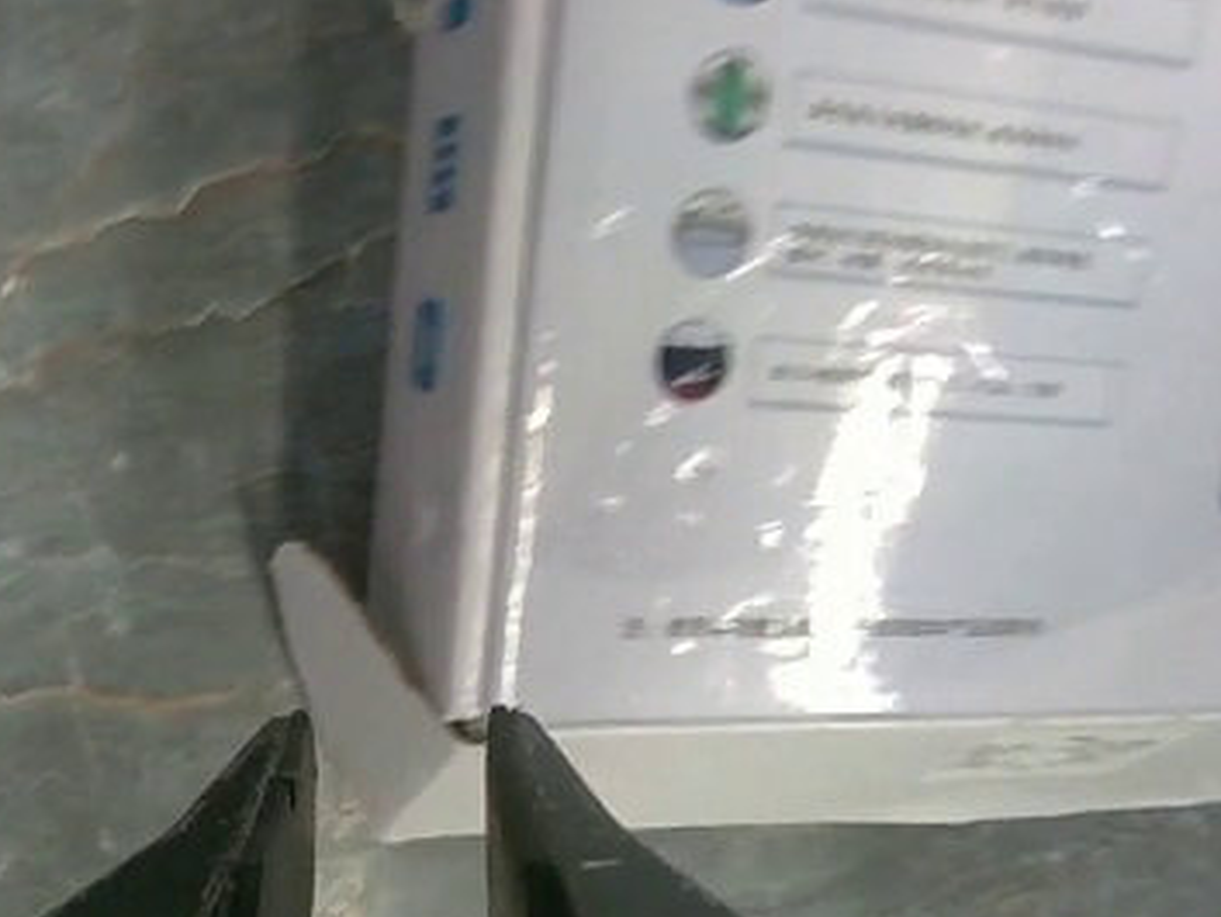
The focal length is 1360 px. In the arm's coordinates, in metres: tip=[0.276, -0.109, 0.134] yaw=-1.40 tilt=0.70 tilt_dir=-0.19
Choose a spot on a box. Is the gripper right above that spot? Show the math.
Box: at (942, 323)
Spot straight below the gripper: (229, 534)
Offset right in the image ≈ 0.111 m
Offset up in the image ≈ 0.042 m
Image right, in the arm's axes = (cos(yaw), sin(yaw)) = (cos(-1.40), sin(-1.40)) = (0.170, -0.985)
Image up, in the arm's axes = (-sin(yaw), cos(yaw)) = (0.985, 0.170)
Move = offset right · image right + offset up · image up = 0.111 · (0.170, -0.985) + 0.042 · (0.985, 0.170) = (0.060, -0.102) m
Target = tip + move = (0.276, -0.109) + (0.060, -0.102) = (0.336, -0.211) m
Length of the move = √(0.060² + (-0.102)²) = 0.118 m
Lined up (within 0.02 m)? 0.118 ≥ 0.02, so no
